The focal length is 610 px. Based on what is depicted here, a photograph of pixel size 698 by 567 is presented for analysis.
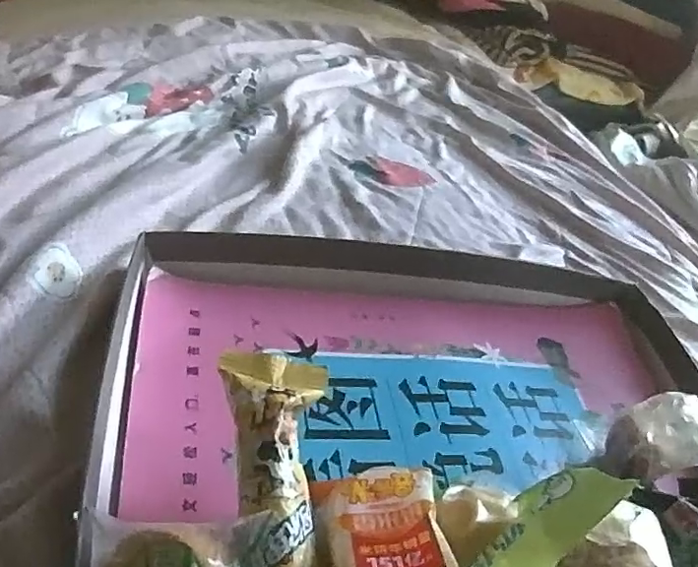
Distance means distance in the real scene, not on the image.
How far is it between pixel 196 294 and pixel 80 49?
1.801ft

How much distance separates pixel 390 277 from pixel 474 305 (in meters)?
0.053

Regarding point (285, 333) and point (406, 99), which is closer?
point (285, 333)

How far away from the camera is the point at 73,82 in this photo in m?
0.565

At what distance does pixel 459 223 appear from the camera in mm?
461

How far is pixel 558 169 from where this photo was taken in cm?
62.7

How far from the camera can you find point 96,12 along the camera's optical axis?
1.054 metres

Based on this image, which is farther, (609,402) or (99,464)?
(609,402)

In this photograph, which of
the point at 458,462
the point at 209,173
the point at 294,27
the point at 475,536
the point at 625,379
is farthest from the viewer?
the point at 294,27

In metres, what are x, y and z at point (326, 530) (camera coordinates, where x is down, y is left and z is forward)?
(0.079, 0.006, 0.184)

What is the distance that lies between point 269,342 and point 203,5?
1148 mm

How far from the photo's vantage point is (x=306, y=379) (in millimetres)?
216

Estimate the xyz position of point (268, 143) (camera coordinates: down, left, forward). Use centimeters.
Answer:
(-12.1, 6.5, 50.8)

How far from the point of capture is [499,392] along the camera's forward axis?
11.64 inches

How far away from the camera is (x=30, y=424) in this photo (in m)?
0.208

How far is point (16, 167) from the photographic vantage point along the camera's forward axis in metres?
0.368

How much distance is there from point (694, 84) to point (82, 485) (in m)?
1.859

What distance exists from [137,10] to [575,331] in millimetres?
1083

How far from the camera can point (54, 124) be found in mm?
444

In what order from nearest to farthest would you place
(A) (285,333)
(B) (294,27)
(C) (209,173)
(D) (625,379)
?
(A) (285,333)
(D) (625,379)
(C) (209,173)
(B) (294,27)

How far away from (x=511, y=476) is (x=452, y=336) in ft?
0.307

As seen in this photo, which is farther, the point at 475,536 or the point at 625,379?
the point at 625,379

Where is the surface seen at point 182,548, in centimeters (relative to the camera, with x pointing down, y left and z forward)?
(7.3, 4.6, 15.2)
